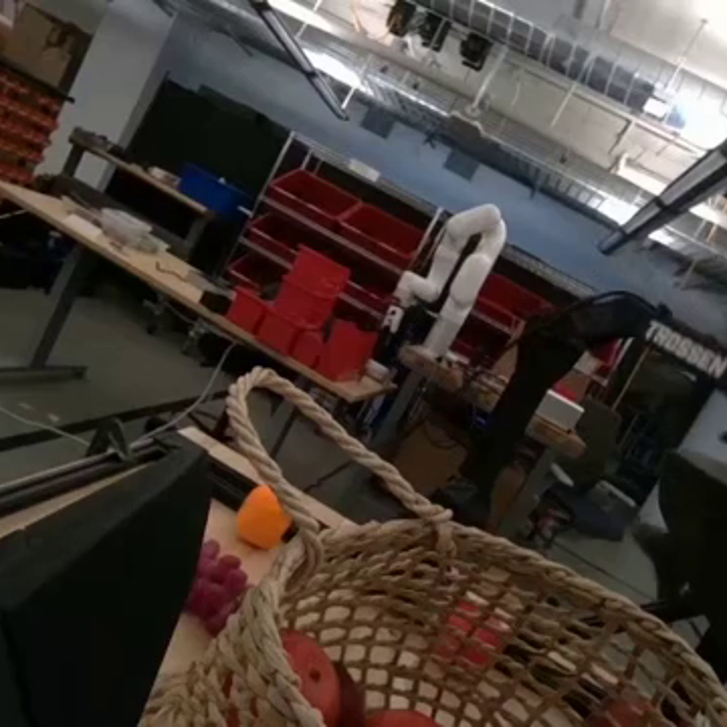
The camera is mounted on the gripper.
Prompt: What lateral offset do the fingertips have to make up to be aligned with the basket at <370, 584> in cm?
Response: left by 2.2 cm

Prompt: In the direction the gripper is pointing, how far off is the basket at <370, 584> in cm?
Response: approx. 27.1 cm

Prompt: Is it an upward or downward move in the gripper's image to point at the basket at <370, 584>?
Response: down

